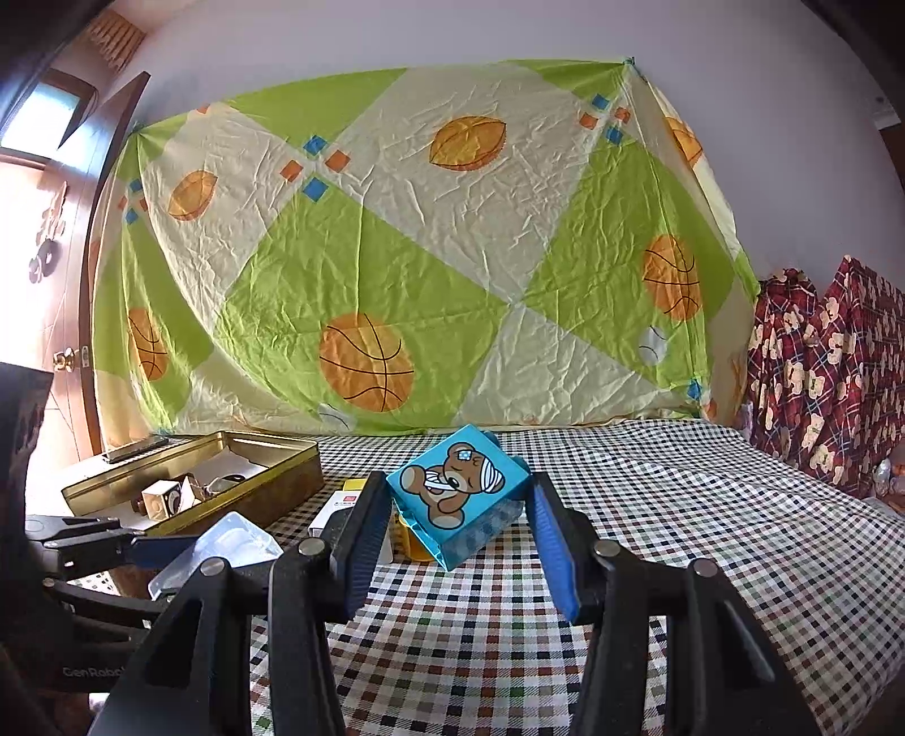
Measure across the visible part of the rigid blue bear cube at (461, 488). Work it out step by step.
True span ≈ 3.7 cm
Opposite edges: (432, 447), (494, 534)
Span in pixels = sqrt((494 - 432)^2 + (534 - 447)^2) = 107 px
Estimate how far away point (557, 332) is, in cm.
52.6
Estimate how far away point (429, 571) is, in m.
0.223
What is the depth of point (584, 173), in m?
0.491
